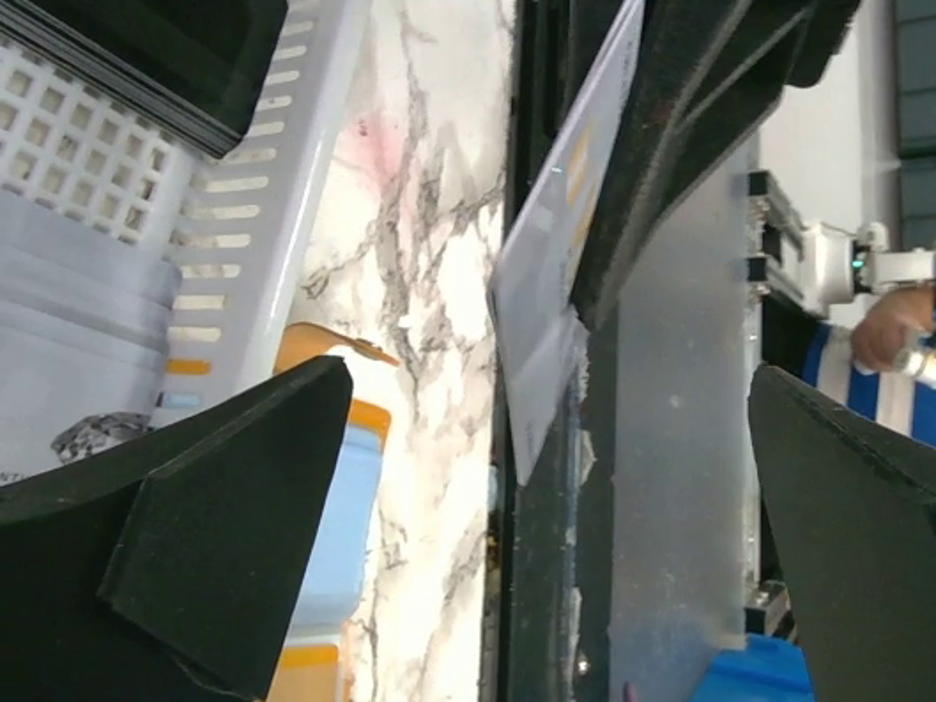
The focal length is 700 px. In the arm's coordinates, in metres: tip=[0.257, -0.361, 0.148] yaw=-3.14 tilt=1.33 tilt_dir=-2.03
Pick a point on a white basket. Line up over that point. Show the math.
White basket: pixel (230, 220)
Going straight down, the gripper lands at: (180, 396)
Error right in the picture ≈ -0.003 m
Error up in the picture ≈ 0.052 m
Picture right, in the arm's axes = (cos(yaw), sin(yaw)) = (cos(-3.14), sin(-3.14)) = (-1.000, -0.002)
Picture up, in the arm's axes = (-sin(yaw), cos(yaw)) = (0.002, -1.000)
Move = error right × picture right + error up × picture up = -0.003 × (-1.000, -0.002) + 0.052 × (0.002, -1.000) = (0.003, -0.052) m
New position = tip + move = (0.257, -0.361) + (0.003, -0.052) = (0.260, -0.413) m
Distance to move = √(0.003² + (-0.052)²) = 0.052 m
Lined up before moving (within 0.02 m)? 0.052 ≥ 0.02, so no
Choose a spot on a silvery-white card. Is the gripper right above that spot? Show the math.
Silvery-white card: pixel (579, 165)
Going straight down, the gripper lands at: (180, 396)
Error right in the picture ≈ -0.034 m (measured in the arm's xy plane; from this camera angle, the point appears right of the landing spot)
Error up in the picture ≈ 0.034 m
Picture right, in the arm's axes = (cos(yaw), sin(yaw)) = (cos(-3.14), sin(-3.14)) = (-1.000, -0.002)
Picture up, in the arm's axes = (-sin(yaw), cos(yaw)) = (0.002, -1.000)
Move = error right × picture right + error up × picture up = -0.034 × (-1.000, -0.002) + 0.034 × (0.002, -1.000) = (0.034, -0.034) m
New position = tip + move = (0.257, -0.361) + (0.034, -0.034) = (0.291, -0.395) m
Distance to move = √(0.034² + (-0.034)²) = 0.048 m
Lined up (within 0.02 m)? 0.048 ≥ 0.02, so no
